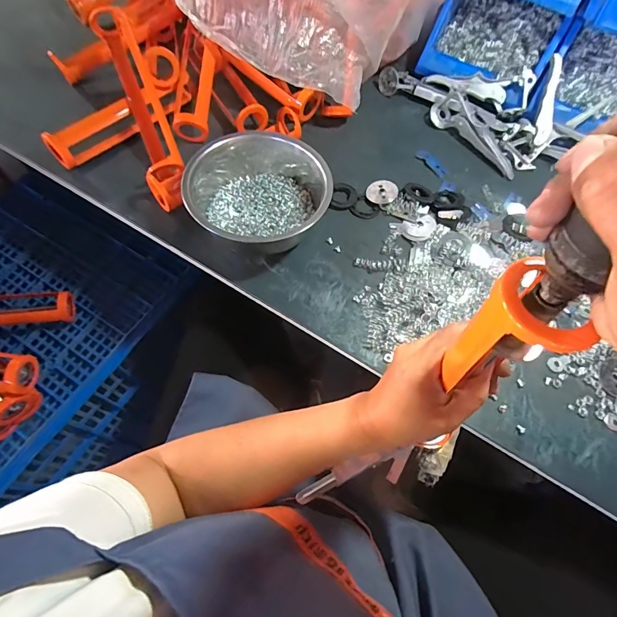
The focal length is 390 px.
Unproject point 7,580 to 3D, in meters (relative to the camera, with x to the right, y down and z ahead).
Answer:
(-0.143, 0.129, 0.183)

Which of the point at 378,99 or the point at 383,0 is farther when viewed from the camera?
the point at 378,99

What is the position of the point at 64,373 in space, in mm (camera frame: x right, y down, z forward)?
(-410, 109, 645)

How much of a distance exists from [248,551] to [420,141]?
0.64 m

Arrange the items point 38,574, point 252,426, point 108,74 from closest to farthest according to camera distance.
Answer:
1. point 38,574
2. point 252,426
3. point 108,74

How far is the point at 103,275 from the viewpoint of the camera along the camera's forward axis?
72.9cm

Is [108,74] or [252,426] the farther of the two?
[108,74]

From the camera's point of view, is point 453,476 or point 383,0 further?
point 453,476

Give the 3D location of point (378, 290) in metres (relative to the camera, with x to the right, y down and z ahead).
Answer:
(0.091, -0.023, 0.504)

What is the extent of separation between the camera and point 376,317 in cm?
48.4

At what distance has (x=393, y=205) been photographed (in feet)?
1.89

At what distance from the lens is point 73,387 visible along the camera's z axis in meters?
0.64

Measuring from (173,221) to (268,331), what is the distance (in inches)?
9.55

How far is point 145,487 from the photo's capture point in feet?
1.03

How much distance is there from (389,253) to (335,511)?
332mm

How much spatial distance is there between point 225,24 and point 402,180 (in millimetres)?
356

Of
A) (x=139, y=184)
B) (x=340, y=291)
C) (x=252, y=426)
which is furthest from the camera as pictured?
(x=139, y=184)

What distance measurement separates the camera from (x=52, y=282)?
72.7 cm

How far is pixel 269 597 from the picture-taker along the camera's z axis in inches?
9.14

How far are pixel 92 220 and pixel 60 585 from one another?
65.8cm

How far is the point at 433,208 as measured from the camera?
57.1cm

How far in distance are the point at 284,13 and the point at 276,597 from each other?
68.4 cm

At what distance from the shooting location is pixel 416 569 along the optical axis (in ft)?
1.49
